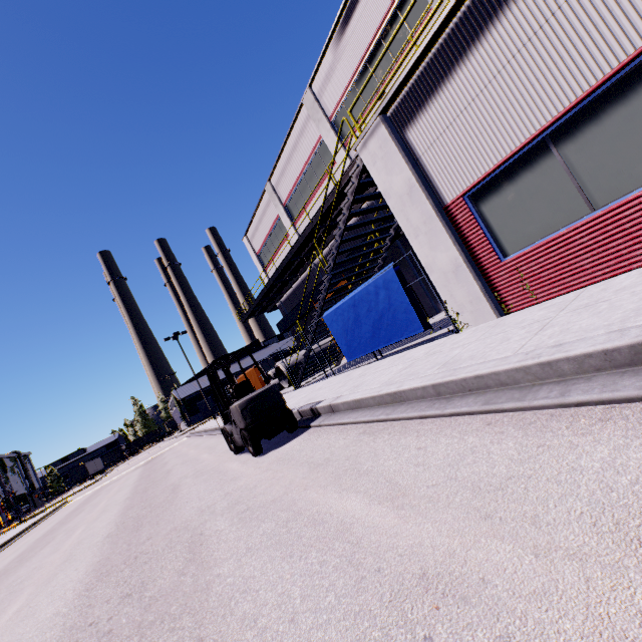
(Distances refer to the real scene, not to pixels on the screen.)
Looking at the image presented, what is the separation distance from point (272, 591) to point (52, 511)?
33.8m

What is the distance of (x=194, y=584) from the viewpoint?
283 cm

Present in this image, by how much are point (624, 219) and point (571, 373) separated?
139 inches

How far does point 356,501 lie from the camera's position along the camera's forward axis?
2.77 metres

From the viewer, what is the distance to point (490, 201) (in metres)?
6.09

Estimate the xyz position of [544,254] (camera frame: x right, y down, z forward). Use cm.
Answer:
(390, -116, 561)

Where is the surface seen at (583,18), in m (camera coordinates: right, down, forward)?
(3.48, -4.01, 4.26)

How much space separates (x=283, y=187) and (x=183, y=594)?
82.6 ft

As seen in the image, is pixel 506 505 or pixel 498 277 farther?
pixel 498 277

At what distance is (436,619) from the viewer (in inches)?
55.7

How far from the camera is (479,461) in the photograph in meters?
2.39

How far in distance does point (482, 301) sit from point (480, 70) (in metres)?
4.01

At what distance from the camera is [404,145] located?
688 cm

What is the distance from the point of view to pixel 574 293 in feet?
15.8

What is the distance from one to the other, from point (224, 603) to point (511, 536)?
205 centimetres

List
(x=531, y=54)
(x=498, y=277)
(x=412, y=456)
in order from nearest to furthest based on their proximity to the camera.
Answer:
(x=412, y=456) → (x=531, y=54) → (x=498, y=277)

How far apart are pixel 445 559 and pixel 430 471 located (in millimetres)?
937

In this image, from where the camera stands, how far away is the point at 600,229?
4.90 meters

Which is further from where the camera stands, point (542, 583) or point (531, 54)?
point (531, 54)

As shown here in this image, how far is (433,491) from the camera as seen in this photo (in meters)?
2.34

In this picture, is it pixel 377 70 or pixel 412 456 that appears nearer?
pixel 412 456

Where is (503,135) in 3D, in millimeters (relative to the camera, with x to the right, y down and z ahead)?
(3086, -3137, 5441)

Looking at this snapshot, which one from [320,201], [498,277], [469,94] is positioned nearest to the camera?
[469,94]
